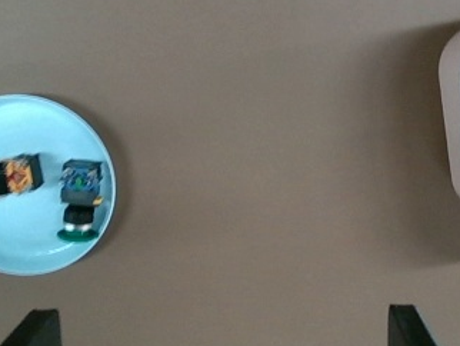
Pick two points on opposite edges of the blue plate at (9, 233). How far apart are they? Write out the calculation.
True span ~ 18.5 cm
Opposite edges: (20, 95), (20, 273)
Apparent span = 273 - 95 = 178 px
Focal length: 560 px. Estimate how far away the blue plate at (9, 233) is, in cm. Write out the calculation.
Distance from the camera = focal length * true span / apparent span = 560 * 18.5 / 178 = 58.2 cm
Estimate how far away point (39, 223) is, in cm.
57.5
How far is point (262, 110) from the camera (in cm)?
56.7
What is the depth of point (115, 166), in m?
0.57
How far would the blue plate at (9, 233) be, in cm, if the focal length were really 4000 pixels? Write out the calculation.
Distance from the camera = focal length * true span / apparent span = 4000 * 18.5 / 178 = 415.7 cm
